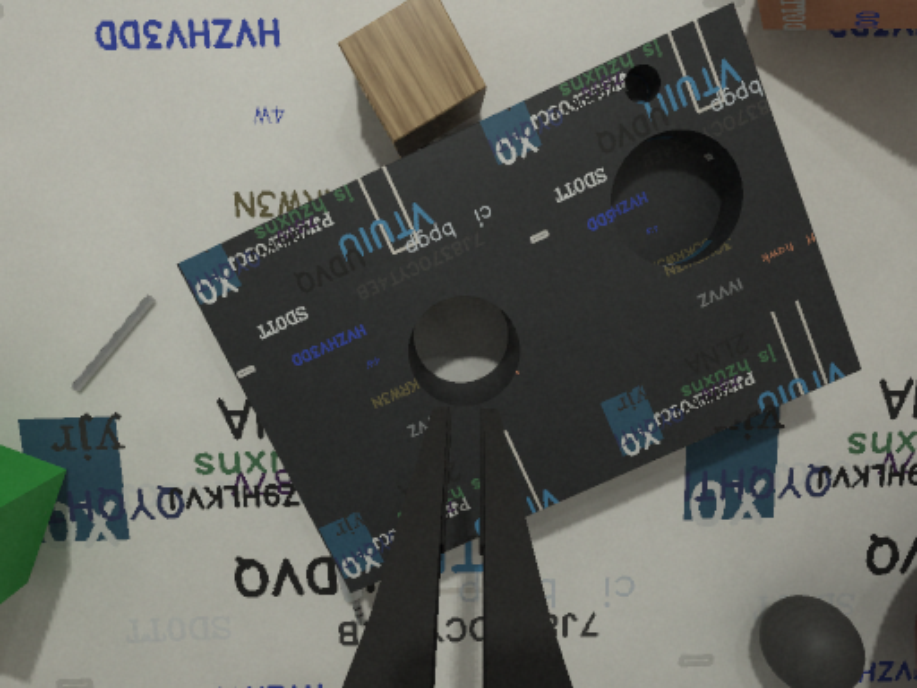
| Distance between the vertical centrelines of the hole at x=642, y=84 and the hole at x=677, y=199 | 4.1 centimeters |
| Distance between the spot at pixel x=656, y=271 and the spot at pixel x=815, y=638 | 16.8 centimeters |
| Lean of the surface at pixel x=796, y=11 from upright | 0° |
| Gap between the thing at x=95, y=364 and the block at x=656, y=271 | 3.1 centimeters |
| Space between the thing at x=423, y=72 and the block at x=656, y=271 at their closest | 0.6 centimeters |
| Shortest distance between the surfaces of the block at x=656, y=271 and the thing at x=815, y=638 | 9.7 centimeters |
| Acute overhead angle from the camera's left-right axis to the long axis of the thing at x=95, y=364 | 48° |
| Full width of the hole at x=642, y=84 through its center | 1.3 centimeters |
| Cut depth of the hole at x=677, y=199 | 1.7 centimeters |
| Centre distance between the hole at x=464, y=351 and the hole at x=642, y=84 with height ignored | 11.0 centimeters |
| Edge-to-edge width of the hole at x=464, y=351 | 4.1 centimeters |
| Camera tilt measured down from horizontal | 81° |
